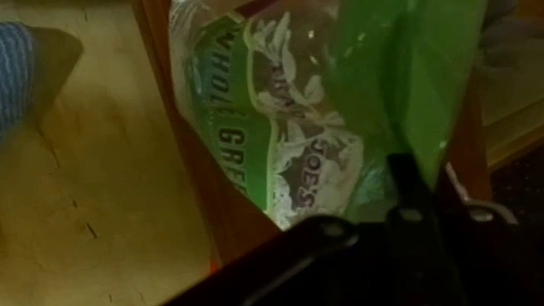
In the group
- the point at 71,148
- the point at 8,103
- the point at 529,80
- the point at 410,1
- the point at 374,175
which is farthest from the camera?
the point at 529,80

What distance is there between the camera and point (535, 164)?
1966 mm

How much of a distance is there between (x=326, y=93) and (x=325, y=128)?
13mm

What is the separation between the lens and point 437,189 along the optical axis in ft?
0.464

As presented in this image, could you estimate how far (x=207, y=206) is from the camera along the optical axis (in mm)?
421

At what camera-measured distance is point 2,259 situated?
0.504 meters

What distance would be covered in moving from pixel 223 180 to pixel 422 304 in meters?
0.323

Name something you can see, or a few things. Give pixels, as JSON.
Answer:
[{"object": "packet", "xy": [305, 105]}]

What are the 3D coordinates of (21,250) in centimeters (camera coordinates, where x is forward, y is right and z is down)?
(50.9, -21.8, 8.4)

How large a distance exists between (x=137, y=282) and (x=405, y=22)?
0.484 meters

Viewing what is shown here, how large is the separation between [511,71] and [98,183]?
31.99 inches

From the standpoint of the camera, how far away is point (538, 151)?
1959mm

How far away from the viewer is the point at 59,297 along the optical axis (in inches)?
21.05

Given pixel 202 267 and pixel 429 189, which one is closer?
pixel 429 189

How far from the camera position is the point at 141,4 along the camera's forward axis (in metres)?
0.365

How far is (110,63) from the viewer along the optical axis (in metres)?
0.504

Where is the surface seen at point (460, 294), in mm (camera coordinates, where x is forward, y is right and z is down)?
(92, 31, 23)

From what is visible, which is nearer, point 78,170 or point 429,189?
point 429,189
